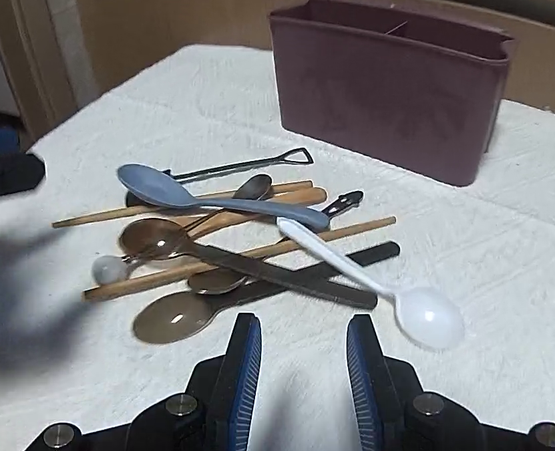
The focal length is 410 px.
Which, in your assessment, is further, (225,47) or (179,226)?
(225,47)

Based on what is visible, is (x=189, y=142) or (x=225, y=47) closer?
(x=189, y=142)

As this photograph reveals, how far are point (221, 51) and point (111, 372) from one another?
45.6 cm

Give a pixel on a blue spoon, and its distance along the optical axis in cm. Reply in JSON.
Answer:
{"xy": [156, 188], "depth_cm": 28.7}

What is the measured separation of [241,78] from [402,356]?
36.5cm

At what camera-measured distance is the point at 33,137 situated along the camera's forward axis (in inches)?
30.62

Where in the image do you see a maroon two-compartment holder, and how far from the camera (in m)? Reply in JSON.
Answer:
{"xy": [389, 99], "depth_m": 0.276}

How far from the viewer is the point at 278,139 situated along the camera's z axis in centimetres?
35.1

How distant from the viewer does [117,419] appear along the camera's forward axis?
18.3 cm

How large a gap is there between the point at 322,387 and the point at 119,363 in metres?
0.11

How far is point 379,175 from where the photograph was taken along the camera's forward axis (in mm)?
305

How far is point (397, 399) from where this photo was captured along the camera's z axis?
0.262ft

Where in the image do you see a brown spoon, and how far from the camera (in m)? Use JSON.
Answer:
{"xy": [292, 279], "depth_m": 0.234}

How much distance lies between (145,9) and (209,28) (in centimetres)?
13.3

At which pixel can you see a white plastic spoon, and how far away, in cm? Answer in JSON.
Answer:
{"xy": [373, 286], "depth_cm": 22.8}

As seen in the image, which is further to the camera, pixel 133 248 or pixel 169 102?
pixel 169 102

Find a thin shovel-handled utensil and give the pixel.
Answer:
(246, 167)

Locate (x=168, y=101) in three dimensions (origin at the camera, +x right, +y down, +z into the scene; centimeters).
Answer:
(-12.0, -13.5, 42.4)

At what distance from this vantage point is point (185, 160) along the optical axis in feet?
1.12

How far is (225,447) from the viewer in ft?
0.23

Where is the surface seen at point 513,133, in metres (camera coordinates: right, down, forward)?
(0.225, -0.087, 0.339)

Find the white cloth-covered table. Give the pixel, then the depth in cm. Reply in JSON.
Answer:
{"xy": [539, 269], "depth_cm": 22.4}

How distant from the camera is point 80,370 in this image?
0.20m
